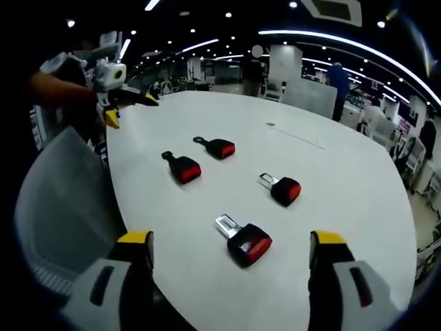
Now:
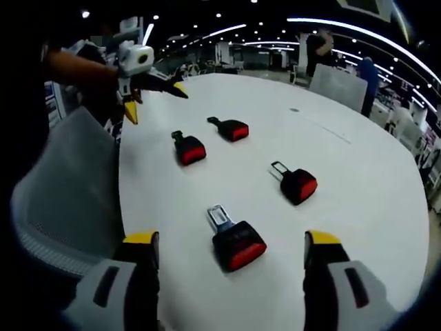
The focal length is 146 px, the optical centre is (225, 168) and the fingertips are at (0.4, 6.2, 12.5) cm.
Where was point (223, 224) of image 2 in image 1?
[232, 229]
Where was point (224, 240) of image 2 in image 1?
[237, 241]
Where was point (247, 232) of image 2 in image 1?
[254, 232]
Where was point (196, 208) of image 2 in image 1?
[203, 219]
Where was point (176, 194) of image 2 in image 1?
[181, 209]
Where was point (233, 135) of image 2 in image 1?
[222, 153]
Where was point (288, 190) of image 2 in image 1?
[277, 195]
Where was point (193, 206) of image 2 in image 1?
[200, 218]
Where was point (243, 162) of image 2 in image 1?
[235, 176]
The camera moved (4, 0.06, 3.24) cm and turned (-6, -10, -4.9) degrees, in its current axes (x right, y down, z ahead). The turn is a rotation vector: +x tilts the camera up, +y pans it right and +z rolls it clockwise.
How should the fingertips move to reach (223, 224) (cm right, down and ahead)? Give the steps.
In image 1: (232, 229)
Lens distortion: small
Corrected for the turn = (232, 229) rotated by (6, 10, 4.9) degrees = (253, 214)
Shift in x = 253 − 223 = 30 px
Pixels from centre = 253 − 225 = 28 px
Depth = (focal length × move right − pixels from centre × move ahead) / shift = (146 × 4 − 28 × 3.24) / 30 = (584 − 90.72) / 30 = 493.28 / 30 = 16.4 cm
Right of the camera ≈ -0.2 cm
Down from the camera ≈ 6.6 cm
From the fingertips = (right, down, depth) − fingertips = (-0.2, 6.6, 16.4) − (0.4, 6.2, 12.5) = (-0.6, 0.4, 3.9) cm
Would closing now pinch that exact spot? no
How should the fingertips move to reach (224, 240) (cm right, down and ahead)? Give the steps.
In image 1: (237, 241)
Lens distortion: small
Corrected for the turn = (237, 241) rotated by (6, 10, 4.9) degrees = (257, 226)
Shift in x = 257 − 224 = 33 px
Pixels from centre = 257 − 225 = 32 px
Depth = (focal length × move right − pixels from centre × move ahead) / shift = (146 × 4 − 32 × 3.24) / 33 = (584 − 103.68) / 33 = 480.32 / 33 = 14.6 cm
Right of the camera ≈ -0.1 cm
Down from the camera ≈ 7.9 cm
From the fingertips = (right, down, depth) − fingertips = (-0.1, 7.9, 14.6) − (0.4, 6.2, 12.5) = (-0.5, 1.7, 2.1) cm
Would closing now pinch that exact spot? no
